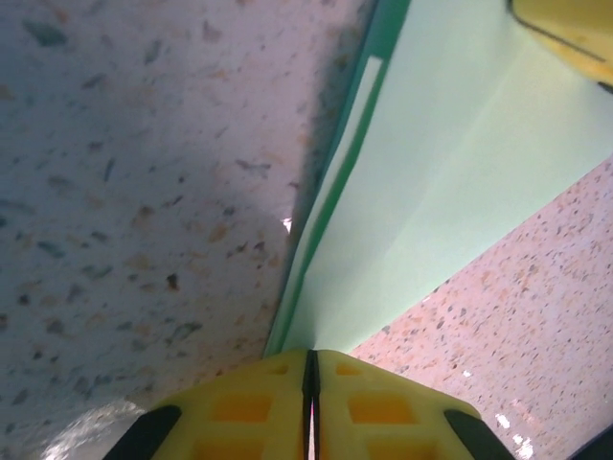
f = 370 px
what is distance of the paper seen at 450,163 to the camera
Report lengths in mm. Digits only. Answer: 91
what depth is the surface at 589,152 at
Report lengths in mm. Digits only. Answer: 116
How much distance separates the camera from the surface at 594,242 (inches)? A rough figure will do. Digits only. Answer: 6
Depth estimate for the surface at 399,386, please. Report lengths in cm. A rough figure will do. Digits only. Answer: 7
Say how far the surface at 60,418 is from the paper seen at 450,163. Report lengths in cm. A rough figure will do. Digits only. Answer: 10
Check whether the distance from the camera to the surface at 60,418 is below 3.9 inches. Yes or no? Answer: Yes
